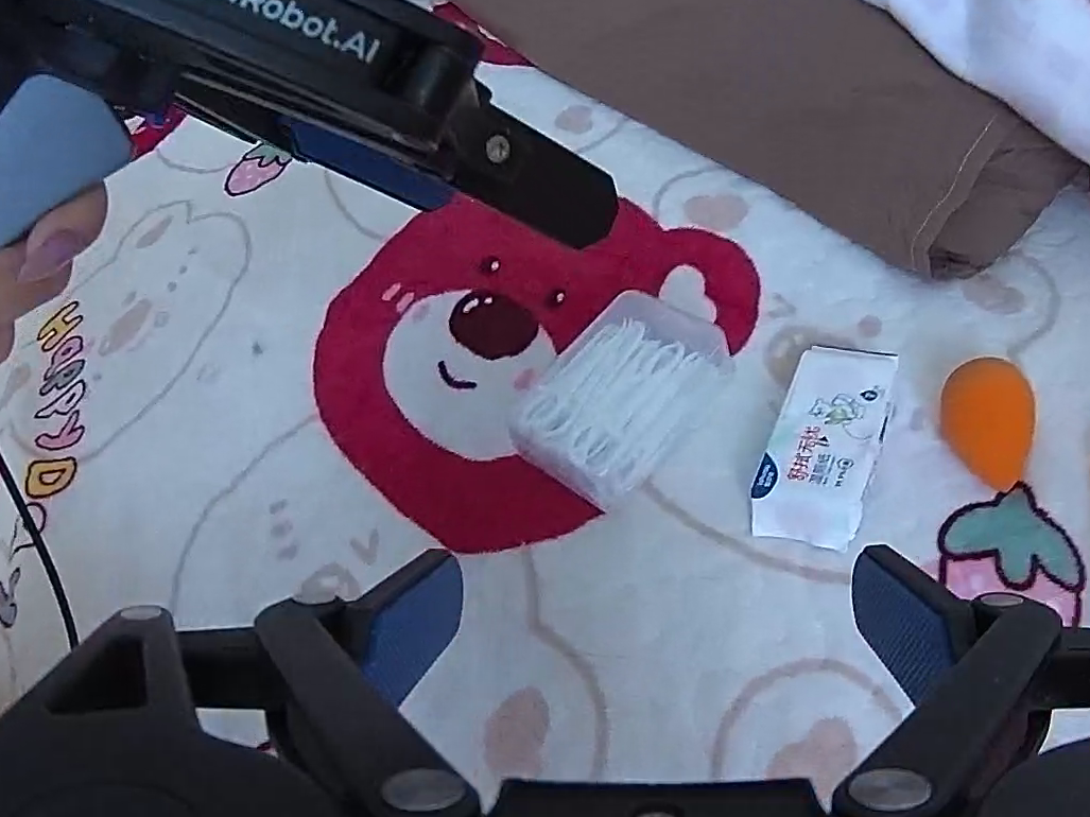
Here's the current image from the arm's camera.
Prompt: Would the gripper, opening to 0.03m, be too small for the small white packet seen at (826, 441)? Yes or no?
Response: Yes.

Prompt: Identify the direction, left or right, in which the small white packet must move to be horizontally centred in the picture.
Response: left

